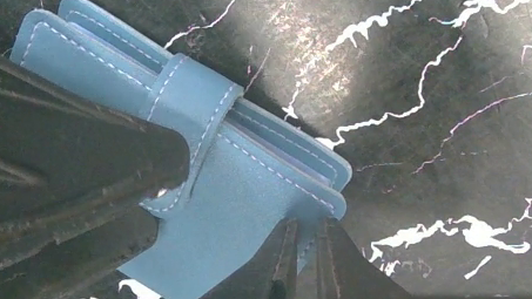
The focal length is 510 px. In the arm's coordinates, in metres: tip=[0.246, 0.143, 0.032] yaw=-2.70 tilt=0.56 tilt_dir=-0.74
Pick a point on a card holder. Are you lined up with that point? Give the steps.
Card holder: at (266, 176)
Where the gripper would land: (310, 218)
Offset right in the picture ≈ -0.014 m
Offset up in the picture ≈ 0.013 m
Picture right, in the arm's axes = (cos(yaw), sin(yaw)) = (cos(-2.70), sin(-2.70)) = (-0.904, -0.427)
Picture up, in the arm's axes = (-sin(yaw), cos(yaw)) = (0.427, -0.904)
Move = offset right × picture right + offset up × picture up = -0.014 × (-0.904, -0.427) + 0.013 × (0.427, -0.904) = (0.018, -0.006) m
Goal = tip + move = (0.246, 0.143) + (0.018, -0.006) = (0.264, 0.137) m
Length of the move = √(0.018² + (-0.006)²) = 0.019 m
Lined up (within 0.02 m)? 0.019 < 0.02, so yes
